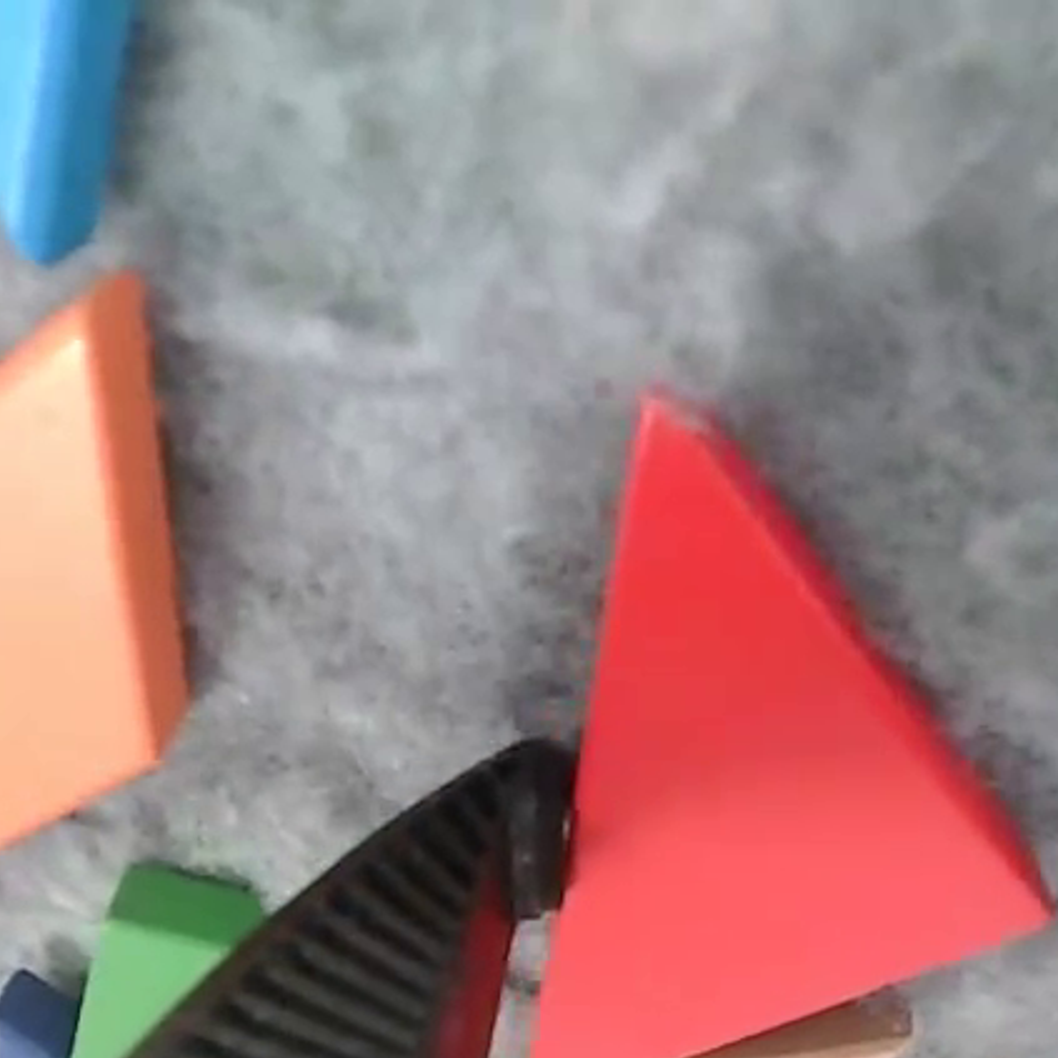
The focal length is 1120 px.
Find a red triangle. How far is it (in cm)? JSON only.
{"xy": [786, 844], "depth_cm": 11.1}
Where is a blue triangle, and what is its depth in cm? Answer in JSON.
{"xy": [16, 76], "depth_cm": 7.8}
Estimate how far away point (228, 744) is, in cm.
11.9
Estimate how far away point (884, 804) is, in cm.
10.7
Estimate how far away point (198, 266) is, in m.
0.09
